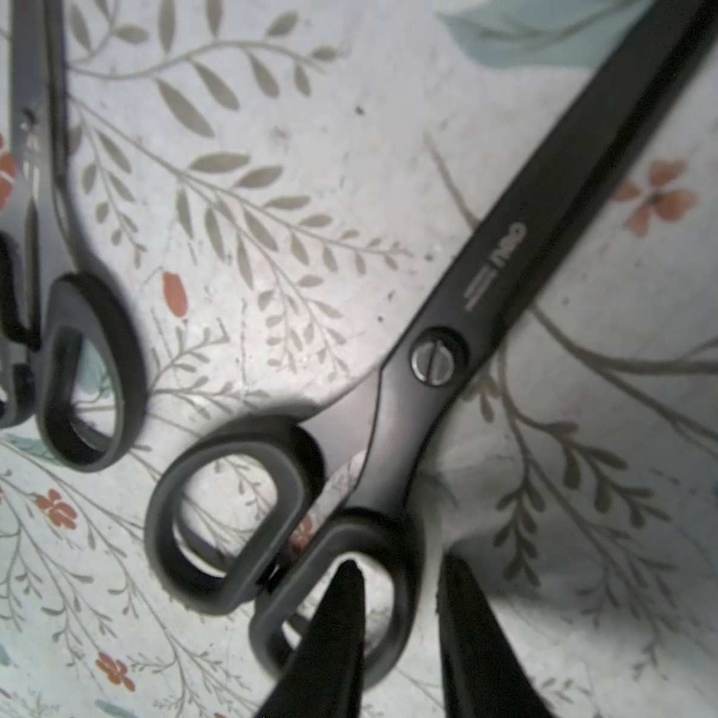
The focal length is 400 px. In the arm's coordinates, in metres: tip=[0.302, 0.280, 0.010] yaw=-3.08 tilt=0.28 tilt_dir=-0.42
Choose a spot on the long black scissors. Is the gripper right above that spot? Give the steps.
Long black scissors: pixel (31, 270)
Spot straight below the gripper: (431, 576)
Error right in the picture ≈ -0.095 m
Error up in the picture ≈ 0.065 m
Picture right, in the arm's axes = (cos(yaw), sin(yaw)) = (cos(-3.08), sin(-3.08)) = (-0.998, -0.062)
Picture up, in the arm's axes = (-sin(yaw), cos(yaw)) = (0.062, -0.998)
Move = error right · picture right + error up · picture up = -0.095 · (-0.998, -0.062) + 0.065 · (0.062, -0.998) = (0.099, -0.059) m
New position = tip + move = (0.302, 0.280) + (0.099, -0.059) = (0.401, 0.221) m
Distance to move = √(0.099² + (-0.059)²) = 0.115 m
Lined up (within 0.02 m)? 0.115 ≥ 0.02, so no
